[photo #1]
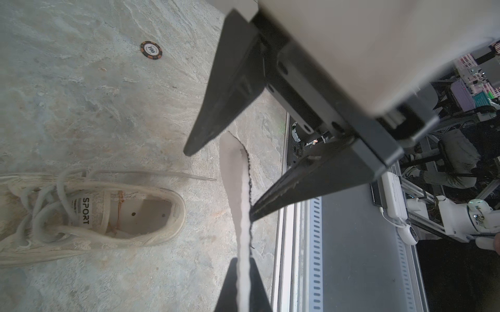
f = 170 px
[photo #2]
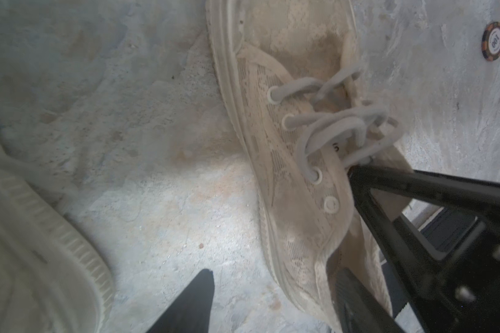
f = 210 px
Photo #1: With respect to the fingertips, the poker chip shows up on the left side of the frame.
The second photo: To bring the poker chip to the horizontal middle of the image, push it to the left.
